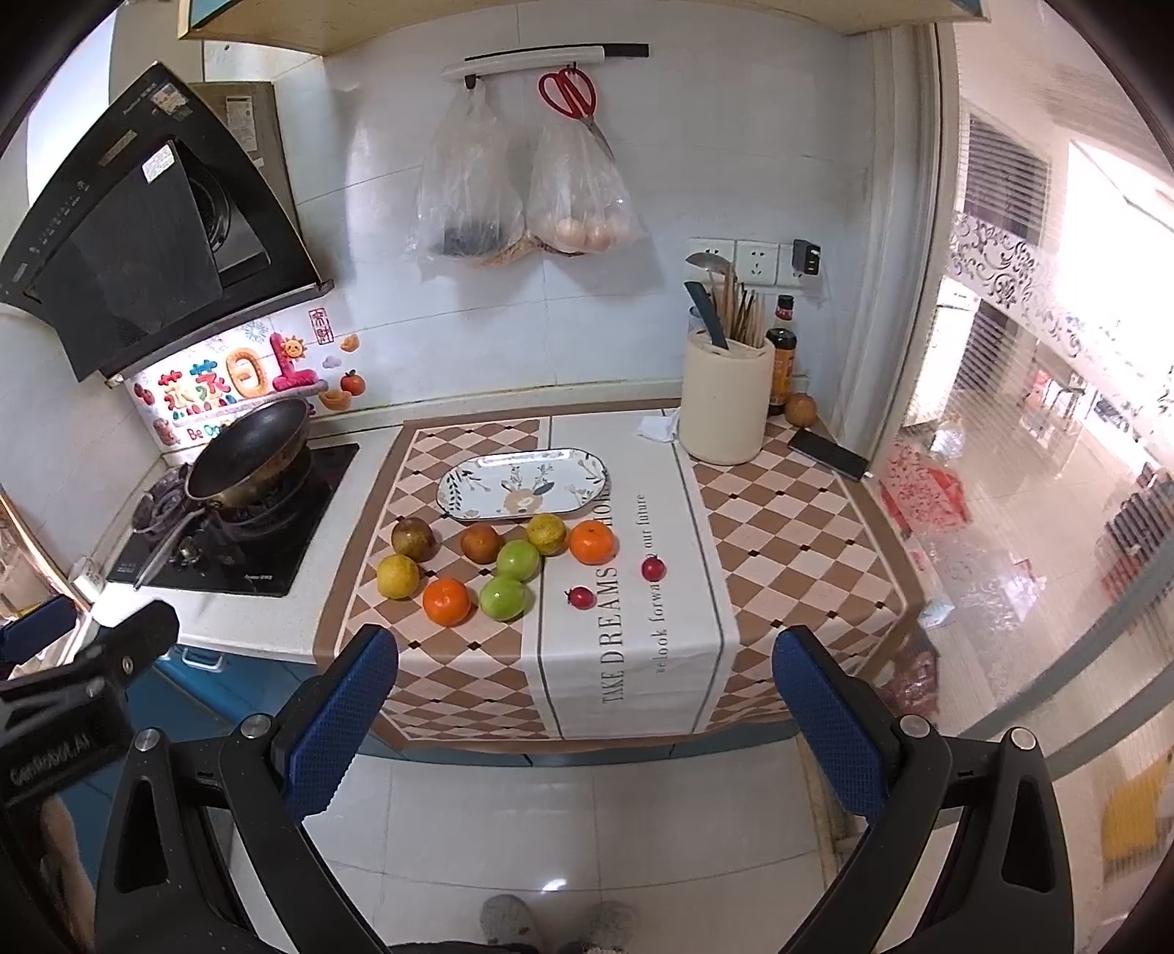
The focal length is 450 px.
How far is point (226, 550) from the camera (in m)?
0.68
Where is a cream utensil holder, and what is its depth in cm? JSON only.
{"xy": [727, 385], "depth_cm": 65.8}
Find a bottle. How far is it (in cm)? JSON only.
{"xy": [784, 339], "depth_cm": 73.8}
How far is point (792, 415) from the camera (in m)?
0.81
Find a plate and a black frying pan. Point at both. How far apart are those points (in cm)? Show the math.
Plate: at (523, 485), depth ~ 74.5 cm
Black frying pan: at (246, 459), depth ~ 76.2 cm
Offset in the image plane ~ 61.6 cm
Depth offset = 76.2 - 74.5 = 1.7 cm
Straight-line distance = sqrt(offset in the image plane**2 + depth offset**2) = sqrt(61.6**2 + 1.7**2) = 61.6 cm
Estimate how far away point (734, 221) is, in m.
0.67
